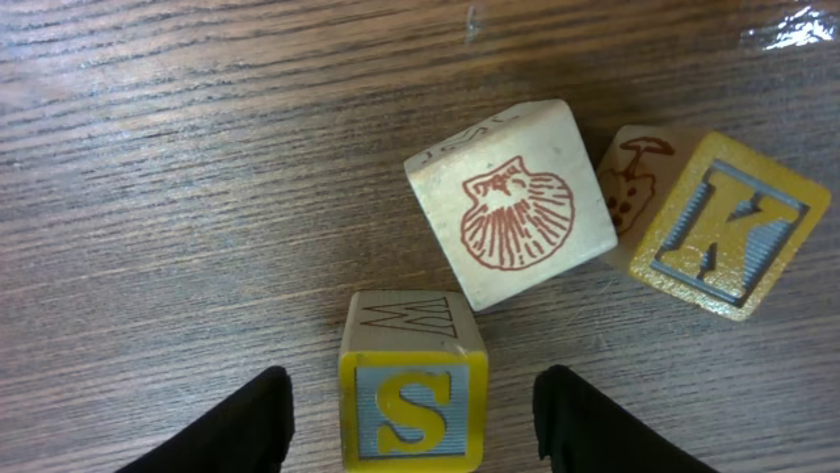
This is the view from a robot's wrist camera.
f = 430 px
(1) I want to know the distance between the gripper fingertips and the yellow letter block located at <715, 214>. In cm, please.
Solution: 6.9 cm
(2) Relative to my fingertips, how far to the side is the shell drawing located at <517, 221>? In cm, please.
Solution: right 1.8 cm
(3) Teleop question: on the wrist feed, do I drive up or down to aim at the shell drawing located at <517, 221>?
Solution: up
